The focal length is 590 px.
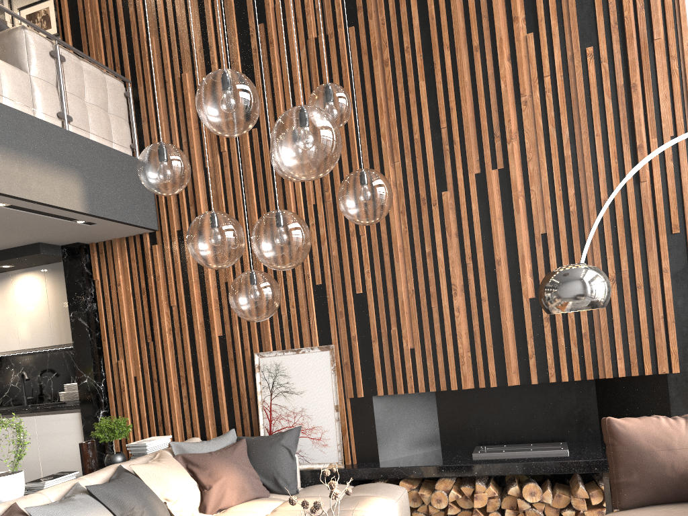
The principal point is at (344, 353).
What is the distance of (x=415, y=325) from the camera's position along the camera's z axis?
4606mm

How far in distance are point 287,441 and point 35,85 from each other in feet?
10.4

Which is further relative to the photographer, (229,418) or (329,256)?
(229,418)

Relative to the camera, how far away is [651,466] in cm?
313

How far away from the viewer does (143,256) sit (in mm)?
5374

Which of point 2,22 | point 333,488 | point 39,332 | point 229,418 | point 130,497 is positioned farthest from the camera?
point 39,332

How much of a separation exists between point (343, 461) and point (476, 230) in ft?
6.82

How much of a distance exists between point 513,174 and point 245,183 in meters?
2.20

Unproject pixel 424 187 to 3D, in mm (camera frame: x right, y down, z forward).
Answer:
(618, -1282, 4524)

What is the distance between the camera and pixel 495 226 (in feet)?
14.3

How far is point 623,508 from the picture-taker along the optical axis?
125 inches

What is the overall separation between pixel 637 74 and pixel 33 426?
5932 mm

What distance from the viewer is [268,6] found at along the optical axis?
4821 millimetres

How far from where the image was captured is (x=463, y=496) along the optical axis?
4.44 meters

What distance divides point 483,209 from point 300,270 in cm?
153

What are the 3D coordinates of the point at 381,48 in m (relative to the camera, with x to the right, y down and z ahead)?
(0.30, -2.38, 4.58)

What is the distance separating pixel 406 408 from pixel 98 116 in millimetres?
3487

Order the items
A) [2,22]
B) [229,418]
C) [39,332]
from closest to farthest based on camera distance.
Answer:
[2,22], [229,418], [39,332]

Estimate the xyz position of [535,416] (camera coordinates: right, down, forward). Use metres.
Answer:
(1.56, 0.51, 4.81)

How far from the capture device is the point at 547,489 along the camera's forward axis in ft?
13.8

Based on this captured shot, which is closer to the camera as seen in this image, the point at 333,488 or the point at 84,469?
the point at 333,488

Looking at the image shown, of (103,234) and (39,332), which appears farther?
(39,332)

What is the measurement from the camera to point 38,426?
571 cm
